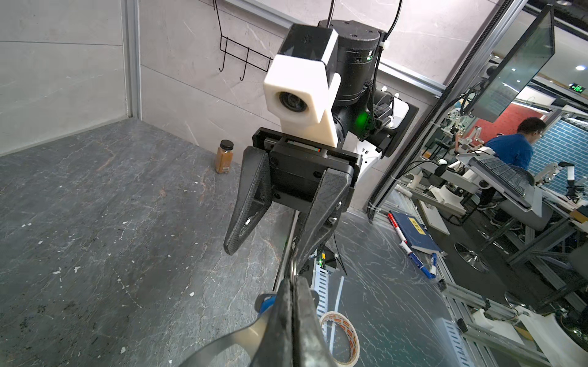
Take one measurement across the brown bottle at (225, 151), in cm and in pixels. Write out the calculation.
Physical span: about 11.2 cm
Edge pixels: (220, 173), (228, 140)
Apparent span = sqrt((228 - 220)^2 + (173 - 140)^2) = 34 px
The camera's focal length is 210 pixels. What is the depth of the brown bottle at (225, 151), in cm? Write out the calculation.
Depth = focal length * physical span / apparent span = 210 * 11.2 / 34 = 69.2 cm
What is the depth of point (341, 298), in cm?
50.6
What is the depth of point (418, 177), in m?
1.162
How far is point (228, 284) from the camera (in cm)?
44.0
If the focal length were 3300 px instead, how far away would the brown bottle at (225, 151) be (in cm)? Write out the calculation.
Depth = focal length * physical span / apparent span = 3300 * 11.2 / 34 = 1087.1 cm
